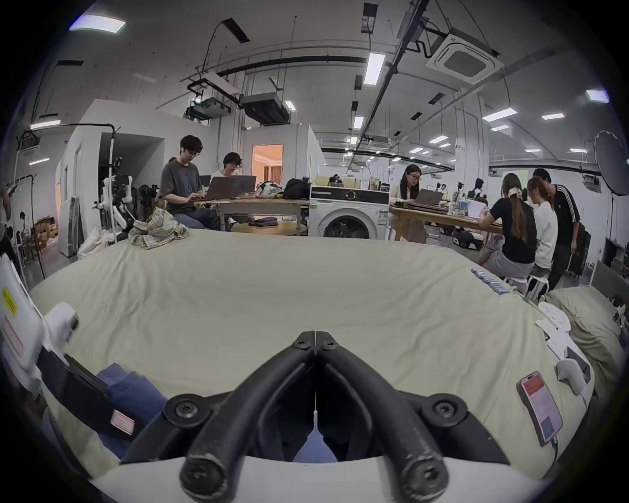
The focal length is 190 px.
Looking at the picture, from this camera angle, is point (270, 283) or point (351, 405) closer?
point (351, 405)

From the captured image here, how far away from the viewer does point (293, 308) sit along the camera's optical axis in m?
0.378

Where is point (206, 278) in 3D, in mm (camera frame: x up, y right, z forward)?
(-75, -304, 467)

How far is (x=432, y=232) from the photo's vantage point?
440.1cm

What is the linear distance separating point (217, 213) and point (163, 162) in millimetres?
3801

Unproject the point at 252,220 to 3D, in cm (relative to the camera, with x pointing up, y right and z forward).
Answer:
(36.5, -72.0, 206.1)

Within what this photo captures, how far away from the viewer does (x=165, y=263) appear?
0.518 metres

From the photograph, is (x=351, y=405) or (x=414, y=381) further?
(x=414, y=381)

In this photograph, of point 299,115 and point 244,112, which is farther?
point 299,115

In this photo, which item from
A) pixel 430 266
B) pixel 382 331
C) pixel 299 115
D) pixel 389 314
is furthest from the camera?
pixel 299 115

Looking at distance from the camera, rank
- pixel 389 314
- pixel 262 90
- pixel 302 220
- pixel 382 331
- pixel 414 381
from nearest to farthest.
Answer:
1. pixel 414 381
2. pixel 382 331
3. pixel 389 314
4. pixel 302 220
5. pixel 262 90

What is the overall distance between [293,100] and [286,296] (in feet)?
26.781

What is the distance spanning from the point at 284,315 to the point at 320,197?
106.8 cm

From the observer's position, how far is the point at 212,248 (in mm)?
713

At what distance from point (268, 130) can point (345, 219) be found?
19.191 feet

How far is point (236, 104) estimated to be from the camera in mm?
4308

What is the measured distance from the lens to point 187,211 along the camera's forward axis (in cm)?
150.0

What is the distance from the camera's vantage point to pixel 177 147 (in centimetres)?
361.4

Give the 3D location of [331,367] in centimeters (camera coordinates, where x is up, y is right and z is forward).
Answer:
(-4.9, 0.7, 6.8)

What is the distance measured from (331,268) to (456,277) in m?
0.462

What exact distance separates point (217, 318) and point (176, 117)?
19.443ft

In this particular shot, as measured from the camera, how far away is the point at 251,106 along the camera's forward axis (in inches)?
155.02

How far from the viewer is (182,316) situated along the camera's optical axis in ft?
1.004
